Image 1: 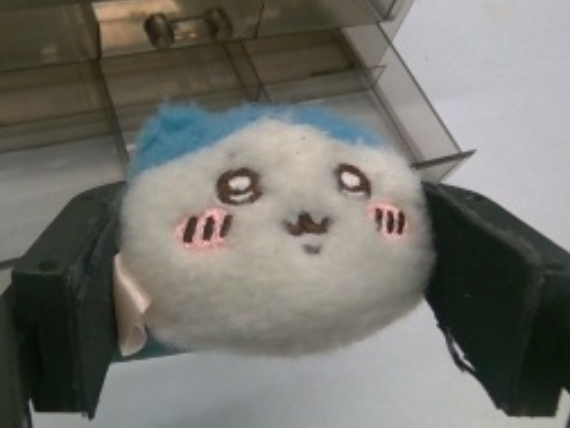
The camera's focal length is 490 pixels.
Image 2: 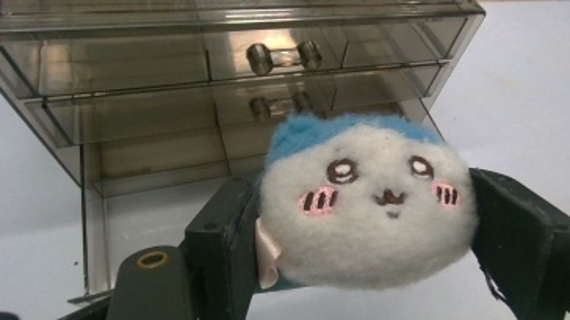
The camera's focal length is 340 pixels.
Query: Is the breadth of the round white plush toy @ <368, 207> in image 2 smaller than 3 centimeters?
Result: No.
